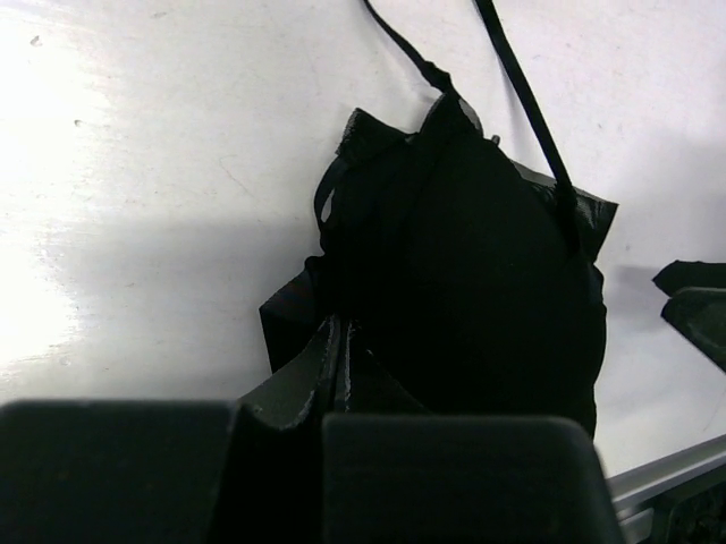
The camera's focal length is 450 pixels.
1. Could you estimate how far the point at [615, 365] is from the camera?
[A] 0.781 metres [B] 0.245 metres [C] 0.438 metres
[B]
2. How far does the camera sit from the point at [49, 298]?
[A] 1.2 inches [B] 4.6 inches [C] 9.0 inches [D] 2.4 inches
[B]
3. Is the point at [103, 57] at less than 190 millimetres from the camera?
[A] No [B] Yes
[B]
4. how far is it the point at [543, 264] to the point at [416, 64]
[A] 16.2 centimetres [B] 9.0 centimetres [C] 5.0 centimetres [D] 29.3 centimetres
[B]
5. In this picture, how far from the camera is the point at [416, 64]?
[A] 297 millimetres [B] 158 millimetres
[B]
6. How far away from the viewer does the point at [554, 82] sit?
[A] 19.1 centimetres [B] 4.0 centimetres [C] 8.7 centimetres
[A]
